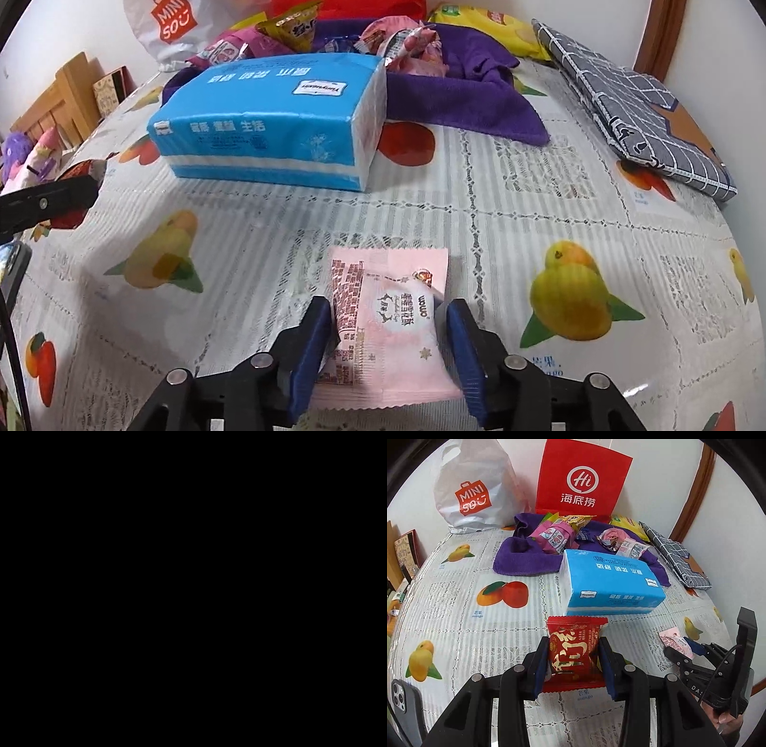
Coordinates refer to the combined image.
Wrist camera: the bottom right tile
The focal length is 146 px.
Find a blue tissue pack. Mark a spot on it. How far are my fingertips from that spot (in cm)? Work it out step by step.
Where the fingertips would meet: pixel (573, 641), depth ≈ 13.1 cm
Blue tissue pack: pixel (609, 580), depth ≈ 17.7 cm
Ahead = object depth − fingertip depth = 17.7 − 13.1 = 4.6 cm
Right of the fingertips ≈ 4.5 cm
Down from the fingertips ≈ -6.3 cm
Total distance = √(ahead² + right² + down²) = √(4.6² + 4.5² + (-6.3)²) = 9.0 cm
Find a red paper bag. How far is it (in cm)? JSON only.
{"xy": [581, 484], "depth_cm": 28.6}
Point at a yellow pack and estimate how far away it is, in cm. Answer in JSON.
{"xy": [626, 524], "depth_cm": 42.3}
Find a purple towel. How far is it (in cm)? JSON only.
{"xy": [520, 559], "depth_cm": 20.8}
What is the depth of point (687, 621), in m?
0.255
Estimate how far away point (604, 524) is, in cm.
37.7
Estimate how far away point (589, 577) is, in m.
0.173
